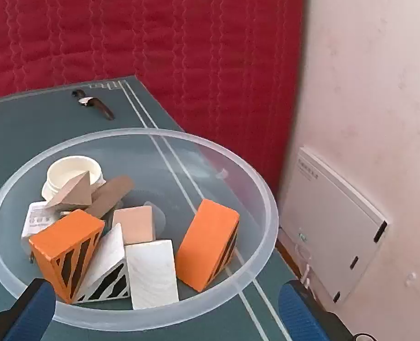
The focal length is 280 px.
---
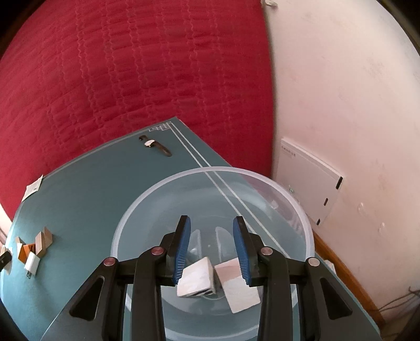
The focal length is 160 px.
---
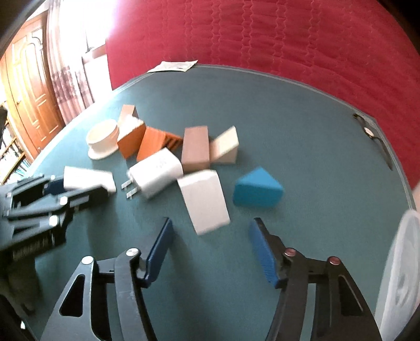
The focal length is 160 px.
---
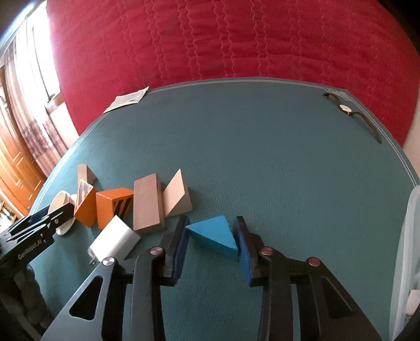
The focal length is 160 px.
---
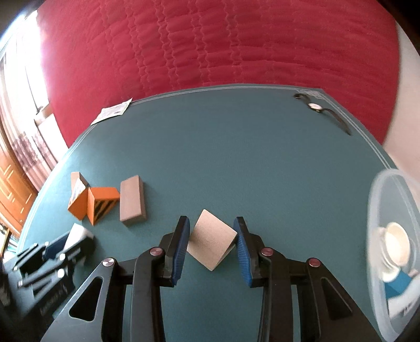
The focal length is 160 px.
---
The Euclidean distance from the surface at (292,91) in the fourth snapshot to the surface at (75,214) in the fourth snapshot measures 43.7 cm.
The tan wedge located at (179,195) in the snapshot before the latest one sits 13.3 cm from the camera.
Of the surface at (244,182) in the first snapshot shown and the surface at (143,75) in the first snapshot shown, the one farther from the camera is the surface at (143,75) in the first snapshot shown.
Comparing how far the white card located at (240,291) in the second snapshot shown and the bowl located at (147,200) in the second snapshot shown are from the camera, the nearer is the white card.
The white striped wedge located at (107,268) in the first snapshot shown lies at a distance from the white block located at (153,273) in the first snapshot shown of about 3.1 cm.
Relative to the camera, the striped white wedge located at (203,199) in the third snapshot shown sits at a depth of 11.3 cm.
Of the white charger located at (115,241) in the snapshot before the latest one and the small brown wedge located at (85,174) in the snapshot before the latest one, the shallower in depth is the white charger.
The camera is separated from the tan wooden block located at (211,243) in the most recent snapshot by 10.7 cm.
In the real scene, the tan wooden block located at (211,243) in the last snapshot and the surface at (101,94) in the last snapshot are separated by 66.5 cm, point to point.
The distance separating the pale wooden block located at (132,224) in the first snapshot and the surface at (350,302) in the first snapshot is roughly 78.3 cm.
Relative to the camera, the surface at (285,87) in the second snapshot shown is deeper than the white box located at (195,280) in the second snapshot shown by 51.3 cm.
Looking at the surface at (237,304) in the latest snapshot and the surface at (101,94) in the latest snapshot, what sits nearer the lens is the surface at (237,304) in the latest snapshot.
